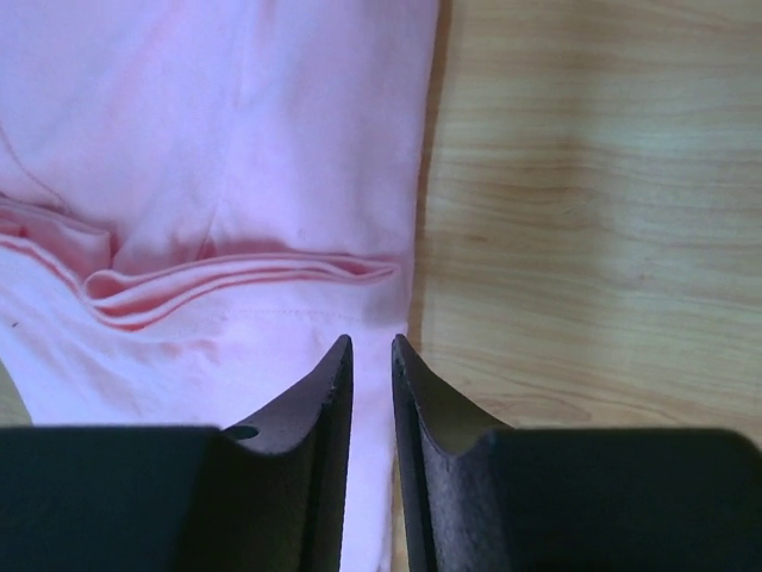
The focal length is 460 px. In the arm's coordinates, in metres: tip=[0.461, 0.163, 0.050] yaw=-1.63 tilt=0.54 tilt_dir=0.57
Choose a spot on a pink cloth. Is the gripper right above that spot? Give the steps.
Pink cloth: pixel (210, 160)
Going straight down, the gripper lands at: (389, 321)
Error right in the picture ~ -0.064 m
Error up in the picture ~ 0.054 m
Picture right, in the arm's axes = (cos(yaw), sin(yaw)) = (cos(-1.63), sin(-1.63)) = (-0.059, -0.998)
Picture up, in the arm's axes = (-sin(yaw), cos(yaw)) = (0.998, -0.059)
Move = error right * picture right + error up * picture up = -0.064 * (-0.059, -0.998) + 0.054 * (0.998, -0.059) = (0.058, 0.061) m
Target = tip + move = (0.461, 0.163) + (0.058, 0.061) = (0.519, 0.224) m
Distance to move = sqrt(0.058**2 + 0.061**2) = 0.084 m
Lined up (within 0.02 m)? 0.084 >= 0.02, so no
